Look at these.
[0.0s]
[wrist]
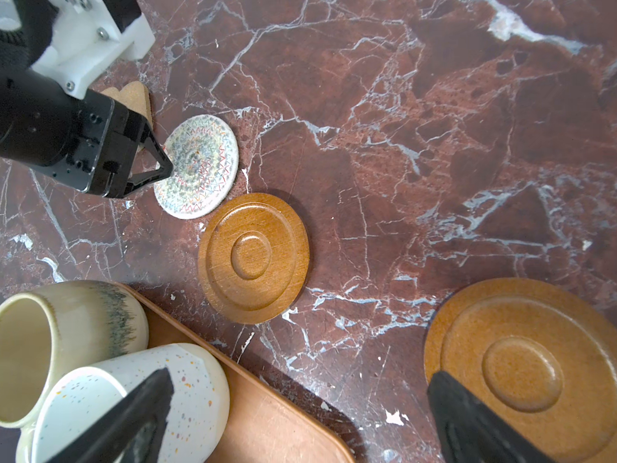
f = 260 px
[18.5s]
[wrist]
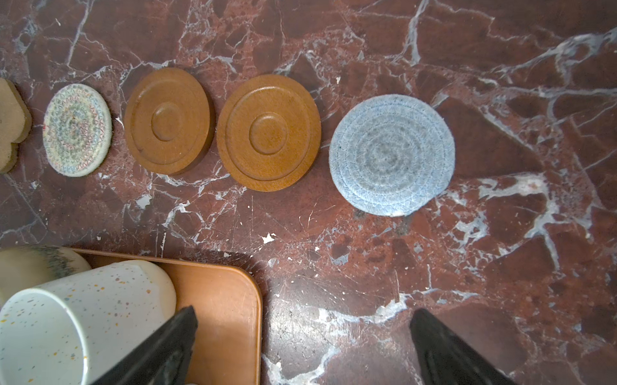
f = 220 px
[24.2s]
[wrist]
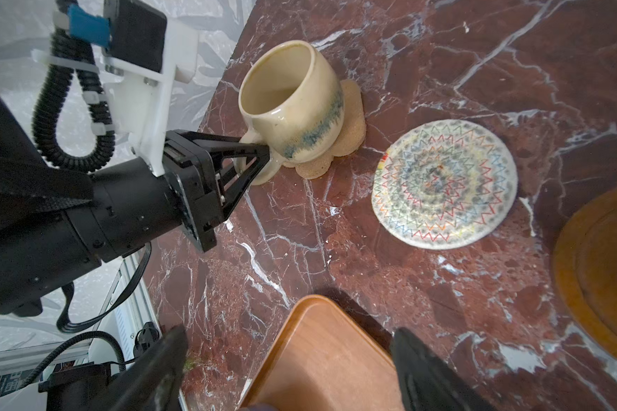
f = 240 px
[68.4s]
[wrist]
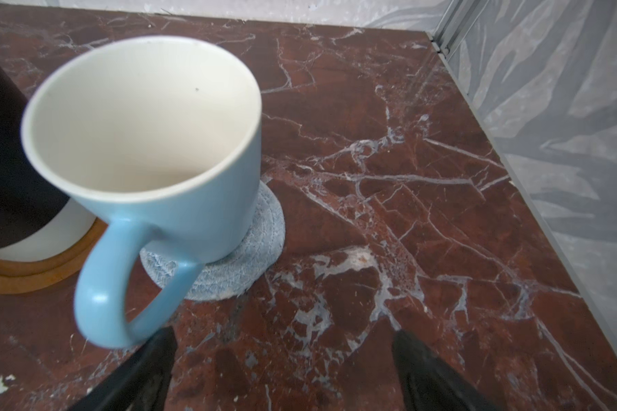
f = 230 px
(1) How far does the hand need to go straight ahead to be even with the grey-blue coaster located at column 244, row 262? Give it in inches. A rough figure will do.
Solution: About 3 in.
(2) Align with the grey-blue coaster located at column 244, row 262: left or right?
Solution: It's left for the grey-blue coaster located at column 244, row 262.
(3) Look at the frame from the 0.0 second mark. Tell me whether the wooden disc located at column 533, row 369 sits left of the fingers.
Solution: no
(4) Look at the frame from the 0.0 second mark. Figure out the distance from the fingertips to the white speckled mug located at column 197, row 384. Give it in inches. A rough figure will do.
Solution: roughly 5 in
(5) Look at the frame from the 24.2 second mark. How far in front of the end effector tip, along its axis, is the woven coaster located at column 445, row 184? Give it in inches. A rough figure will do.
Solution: Something like 5 in.
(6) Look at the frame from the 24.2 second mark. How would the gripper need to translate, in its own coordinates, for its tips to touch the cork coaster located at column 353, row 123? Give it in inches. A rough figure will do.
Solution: It needs 3 in right, 2 in up and 8 in forward.
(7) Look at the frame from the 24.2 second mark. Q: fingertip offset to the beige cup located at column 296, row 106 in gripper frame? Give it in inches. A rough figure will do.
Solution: I'd say 0 in right, 3 in up and 6 in forward.
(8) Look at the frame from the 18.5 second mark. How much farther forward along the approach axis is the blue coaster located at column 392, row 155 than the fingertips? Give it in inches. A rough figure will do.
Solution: Approx. 5 in.
